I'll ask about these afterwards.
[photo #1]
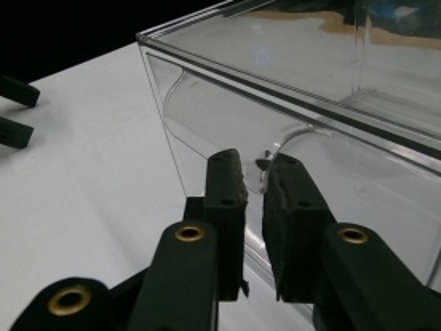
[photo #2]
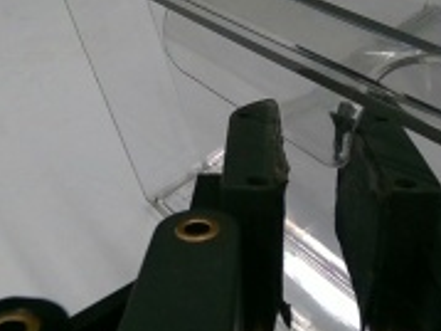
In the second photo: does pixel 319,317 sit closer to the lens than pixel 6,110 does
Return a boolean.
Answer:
True
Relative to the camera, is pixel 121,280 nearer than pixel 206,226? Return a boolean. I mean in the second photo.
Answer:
False
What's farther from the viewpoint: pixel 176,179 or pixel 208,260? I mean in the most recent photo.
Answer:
Pixel 176,179.
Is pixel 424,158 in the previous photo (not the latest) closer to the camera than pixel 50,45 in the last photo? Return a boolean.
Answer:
True
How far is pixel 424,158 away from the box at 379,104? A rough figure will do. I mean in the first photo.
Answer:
0.25 metres.
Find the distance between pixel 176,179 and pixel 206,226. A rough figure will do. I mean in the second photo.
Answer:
0.14 metres.
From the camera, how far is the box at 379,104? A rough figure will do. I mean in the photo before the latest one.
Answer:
0.29 metres.
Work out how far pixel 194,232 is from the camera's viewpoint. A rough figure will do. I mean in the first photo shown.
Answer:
0.07 metres.
